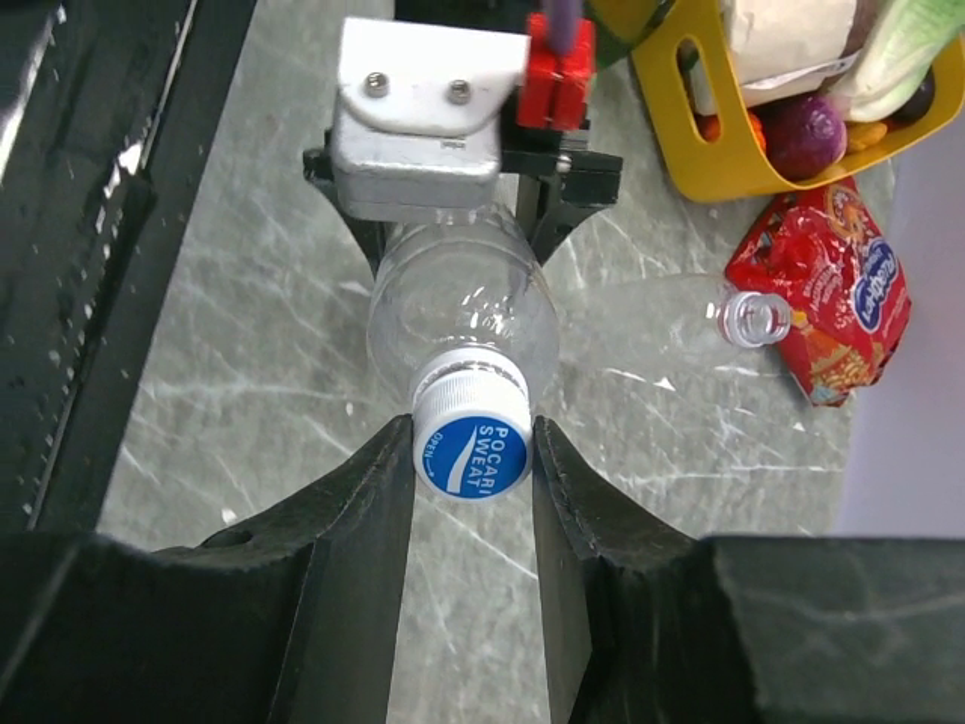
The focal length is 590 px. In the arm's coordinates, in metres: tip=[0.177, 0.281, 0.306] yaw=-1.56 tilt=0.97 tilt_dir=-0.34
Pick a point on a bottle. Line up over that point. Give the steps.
Bottle: at (463, 331)
Going straight down, the gripper lands at: (472, 432)
Offset right in the image: about 0.009 m
Offset up in the image: about 0.028 m
Image right, in the arm's axes = (cos(yaw), sin(yaw)) = (cos(-1.56), sin(-1.56)) = (0.011, -1.000)
Image up, in the arm's axes = (-sin(yaw), cos(yaw)) = (1.000, 0.011)
Move = offset right * image right + offset up * image up = 0.009 * (0.011, -1.000) + 0.028 * (1.000, 0.011) = (0.028, -0.009) m
Goal = tip + move = (0.177, 0.281) + (0.028, -0.009) = (0.205, 0.272) m
Distance to move = sqrt(0.028^2 + (-0.009)^2) = 0.029 m
Already lined up (within 0.02 m)? 0.029 >= 0.02, so no
